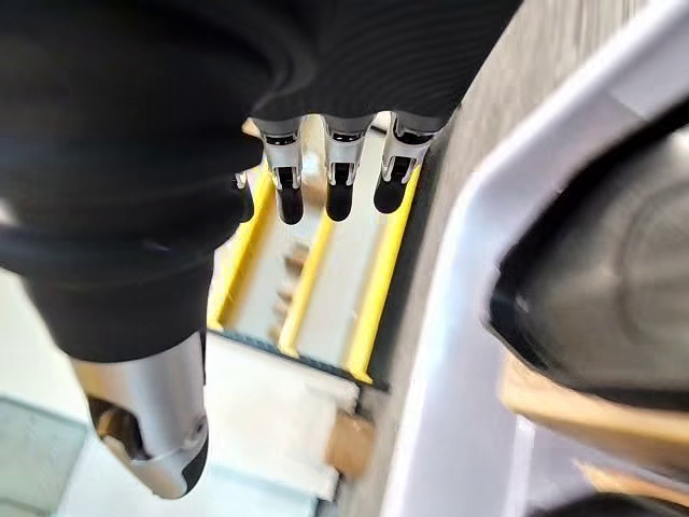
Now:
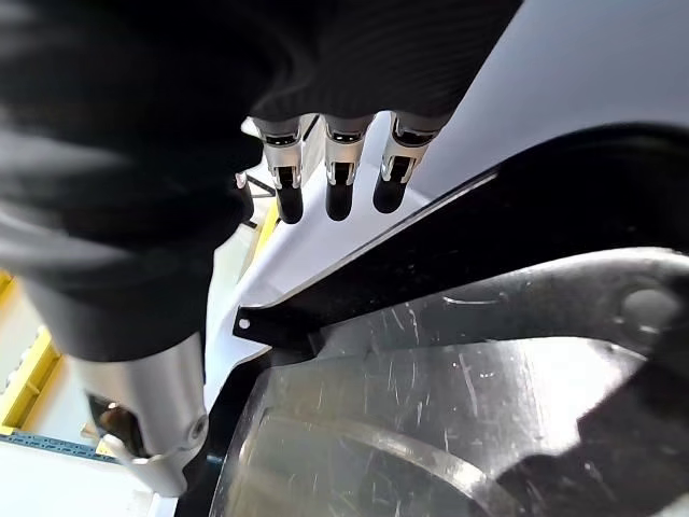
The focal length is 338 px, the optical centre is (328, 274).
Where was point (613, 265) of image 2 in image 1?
out of view
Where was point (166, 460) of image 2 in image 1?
on the gripper
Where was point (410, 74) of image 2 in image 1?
on the gripper
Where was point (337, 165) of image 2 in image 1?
on the gripper
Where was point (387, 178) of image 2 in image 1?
on the gripper
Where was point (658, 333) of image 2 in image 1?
out of view
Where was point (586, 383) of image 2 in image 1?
out of view
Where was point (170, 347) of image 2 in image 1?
on the gripper
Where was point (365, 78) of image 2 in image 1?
on the gripper
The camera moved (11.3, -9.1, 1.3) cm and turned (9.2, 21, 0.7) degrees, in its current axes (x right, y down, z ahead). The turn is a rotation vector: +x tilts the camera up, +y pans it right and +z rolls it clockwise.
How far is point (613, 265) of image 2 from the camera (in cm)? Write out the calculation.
Match in image 1: out of view, so can't triangulate
Depth by eye ≈ 11.5 cm
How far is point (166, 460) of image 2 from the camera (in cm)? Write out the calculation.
Match in image 1: it moves with the camera, so can't triangulate
Depth by eye ≈ 8.0 cm
